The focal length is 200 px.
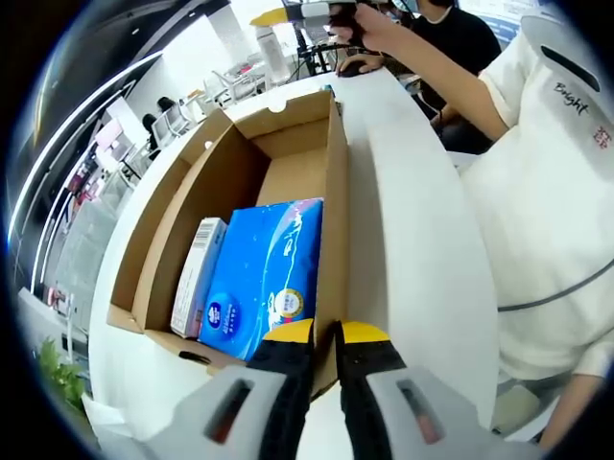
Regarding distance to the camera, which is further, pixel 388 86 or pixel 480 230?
pixel 388 86

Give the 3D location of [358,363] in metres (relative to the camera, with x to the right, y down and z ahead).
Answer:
(0.014, 0.051, 0.066)

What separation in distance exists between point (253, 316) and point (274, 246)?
55mm

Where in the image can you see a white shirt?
[552, 192]

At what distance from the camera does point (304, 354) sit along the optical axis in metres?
0.074

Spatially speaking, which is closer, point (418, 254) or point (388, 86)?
point (418, 254)

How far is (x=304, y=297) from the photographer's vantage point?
129 mm

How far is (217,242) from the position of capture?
0.174 metres

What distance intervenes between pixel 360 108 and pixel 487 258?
1.129 ft

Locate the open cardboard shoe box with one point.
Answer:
(182,206)

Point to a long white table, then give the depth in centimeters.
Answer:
(422, 259), 17.3 centimeters

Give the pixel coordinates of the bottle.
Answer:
(273,46)

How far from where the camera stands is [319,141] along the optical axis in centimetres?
27.5

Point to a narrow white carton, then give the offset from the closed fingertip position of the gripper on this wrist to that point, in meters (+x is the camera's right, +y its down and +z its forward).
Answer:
[197, 273], offset (-0.108, -0.015, 0.029)

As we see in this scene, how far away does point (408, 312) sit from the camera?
15.4 cm

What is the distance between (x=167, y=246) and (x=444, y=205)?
0.947 feet

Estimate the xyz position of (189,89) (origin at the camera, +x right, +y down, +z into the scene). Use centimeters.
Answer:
(-310.7, -338.7, 307.3)

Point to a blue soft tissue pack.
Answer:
(264, 278)

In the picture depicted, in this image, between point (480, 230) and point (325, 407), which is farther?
point (480, 230)

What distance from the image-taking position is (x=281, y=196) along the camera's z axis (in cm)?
25.9

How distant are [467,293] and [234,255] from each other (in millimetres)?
210

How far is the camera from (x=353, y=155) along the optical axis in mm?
270

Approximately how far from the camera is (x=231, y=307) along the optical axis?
0.439 feet
